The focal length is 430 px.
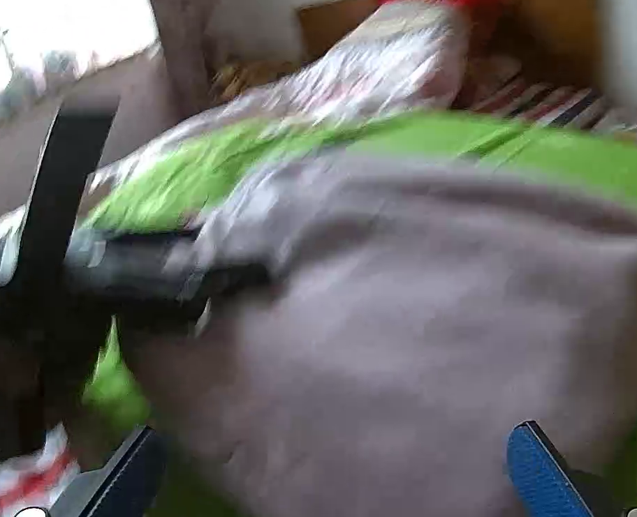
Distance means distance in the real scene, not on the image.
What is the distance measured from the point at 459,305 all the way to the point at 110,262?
0.172 m

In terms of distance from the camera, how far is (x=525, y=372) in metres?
0.144

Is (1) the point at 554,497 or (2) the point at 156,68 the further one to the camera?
(2) the point at 156,68

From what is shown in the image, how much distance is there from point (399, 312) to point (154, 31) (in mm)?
2358

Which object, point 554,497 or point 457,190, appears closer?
point 554,497

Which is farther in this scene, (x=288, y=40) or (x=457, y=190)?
(x=288, y=40)

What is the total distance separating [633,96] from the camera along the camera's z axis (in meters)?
1.143

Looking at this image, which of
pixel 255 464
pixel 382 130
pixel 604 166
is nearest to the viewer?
pixel 255 464

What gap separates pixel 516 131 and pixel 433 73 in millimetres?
733

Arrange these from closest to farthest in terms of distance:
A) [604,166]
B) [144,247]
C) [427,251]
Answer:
[427,251] → [144,247] → [604,166]

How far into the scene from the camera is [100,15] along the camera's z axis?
1914 mm

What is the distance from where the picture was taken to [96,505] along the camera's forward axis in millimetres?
70

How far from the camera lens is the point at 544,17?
4.004 ft

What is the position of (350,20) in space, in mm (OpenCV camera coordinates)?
(143, -1149, 1855)

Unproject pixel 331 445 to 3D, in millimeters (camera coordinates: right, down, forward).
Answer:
(4, 61, 133)

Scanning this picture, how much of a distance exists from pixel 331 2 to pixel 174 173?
5.642 feet

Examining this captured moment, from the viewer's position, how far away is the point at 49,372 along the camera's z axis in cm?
21.3

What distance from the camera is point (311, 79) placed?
156.7 centimetres

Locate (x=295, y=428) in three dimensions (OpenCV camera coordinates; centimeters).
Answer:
(-0.8, 5.8, 14.1)

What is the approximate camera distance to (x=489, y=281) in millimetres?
183

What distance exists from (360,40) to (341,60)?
106 millimetres

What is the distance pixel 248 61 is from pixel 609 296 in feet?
8.036

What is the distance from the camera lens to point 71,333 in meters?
0.196
